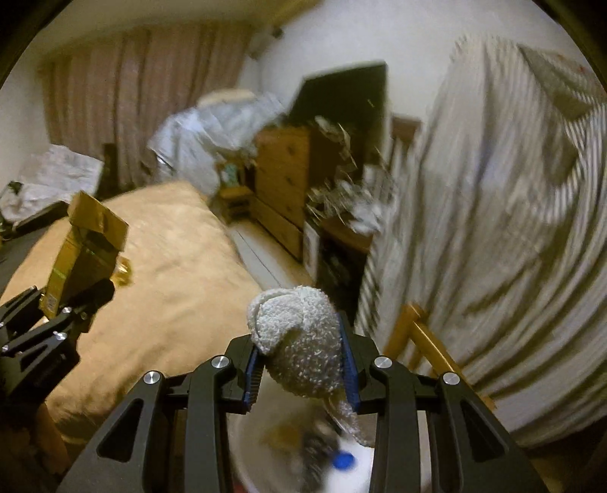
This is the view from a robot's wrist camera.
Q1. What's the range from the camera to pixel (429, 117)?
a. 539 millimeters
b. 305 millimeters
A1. a

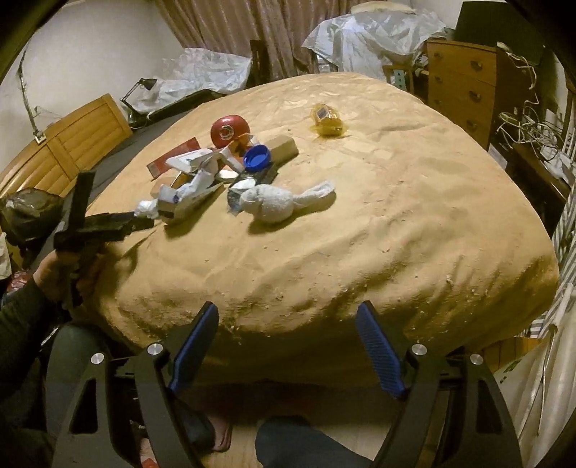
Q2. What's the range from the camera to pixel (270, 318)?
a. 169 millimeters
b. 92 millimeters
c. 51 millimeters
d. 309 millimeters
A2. a

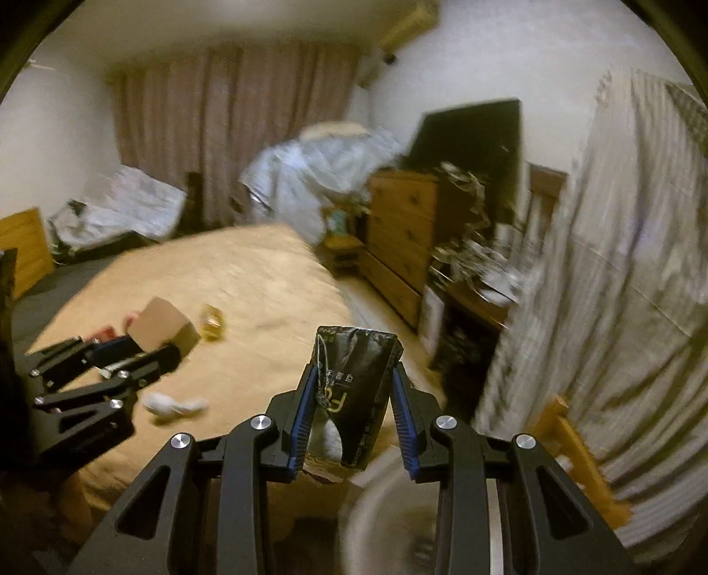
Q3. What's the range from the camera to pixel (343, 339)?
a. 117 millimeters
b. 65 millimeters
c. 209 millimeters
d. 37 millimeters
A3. a

